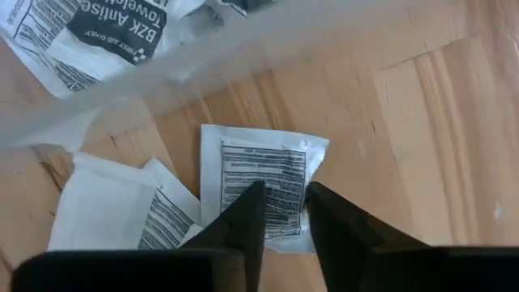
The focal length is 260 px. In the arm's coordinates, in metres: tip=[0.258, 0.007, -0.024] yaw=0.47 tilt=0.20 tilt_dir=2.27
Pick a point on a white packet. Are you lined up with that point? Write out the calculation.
White packet: at (247, 155)
Spot straight below the gripper: (289, 191)
Error right in the picture ≈ -0.016 m
Error up in the picture ≈ 0.018 m
Picture right, in the arm's axes = (cos(yaw), sin(yaw)) = (cos(0.47), sin(0.47)) = (0.892, 0.453)
Picture up, in the arm's axes = (-sin(yaw), cos(yaw)) = (-0.453, 0.892)
Move = error right × picture right + error up × picture up = -0.016 × (0.892, 0.453) + 0.018 × (-0.453, 0.892) = (-0.022, 0.009) m
Target = tip + move = (0.258, 0.007) + (-0.022, 0.009) = (0.236, 0.016) m
Length of the move = √((-0.022)² + 0.009²) = 0.024 m
Lined up (within 0.02 m)? 0.024 ≥ 0.02, so no
